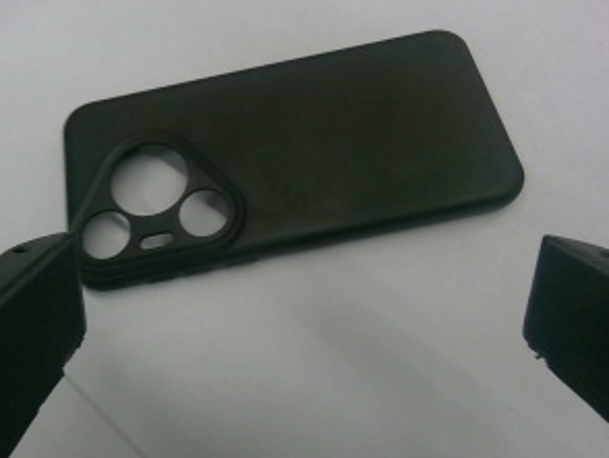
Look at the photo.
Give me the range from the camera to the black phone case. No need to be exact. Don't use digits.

Seventeen centimetres.

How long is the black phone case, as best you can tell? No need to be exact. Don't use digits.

Sixteen centimetres.

